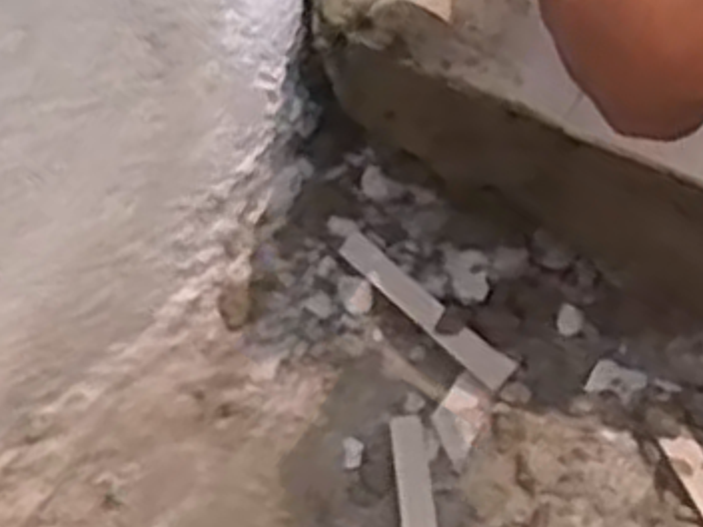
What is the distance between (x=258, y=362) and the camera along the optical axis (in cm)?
77.4

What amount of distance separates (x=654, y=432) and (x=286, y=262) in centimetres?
23.8

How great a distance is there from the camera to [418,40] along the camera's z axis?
2.246ft

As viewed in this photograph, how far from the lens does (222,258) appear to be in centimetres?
77.3

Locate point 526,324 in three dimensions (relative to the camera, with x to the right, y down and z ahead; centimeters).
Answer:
(10.2, 3.5, 75.5)

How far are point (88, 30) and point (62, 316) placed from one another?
0.488ft

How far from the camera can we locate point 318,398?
77.4 cm

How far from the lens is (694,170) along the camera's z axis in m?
0.624

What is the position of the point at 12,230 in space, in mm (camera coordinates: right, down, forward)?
(-150, -13, 638)

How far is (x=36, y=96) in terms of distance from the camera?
619 mm

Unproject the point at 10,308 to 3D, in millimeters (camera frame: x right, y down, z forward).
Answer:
(-156, 23, 657)

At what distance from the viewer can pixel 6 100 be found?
605 mm

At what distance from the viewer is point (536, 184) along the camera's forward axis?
2.353ft

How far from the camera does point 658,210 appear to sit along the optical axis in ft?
2.183

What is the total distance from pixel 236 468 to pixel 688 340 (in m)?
0.262

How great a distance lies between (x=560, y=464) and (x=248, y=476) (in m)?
0.173

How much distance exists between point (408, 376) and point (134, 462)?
0.522 feet
